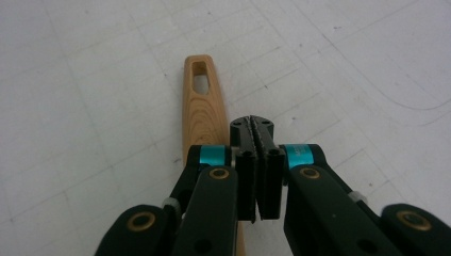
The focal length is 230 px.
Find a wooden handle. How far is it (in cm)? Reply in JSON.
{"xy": [205, 124], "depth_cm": 10.1}
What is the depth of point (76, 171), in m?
0.117
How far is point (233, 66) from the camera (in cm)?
14.2
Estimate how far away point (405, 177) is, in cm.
11.8
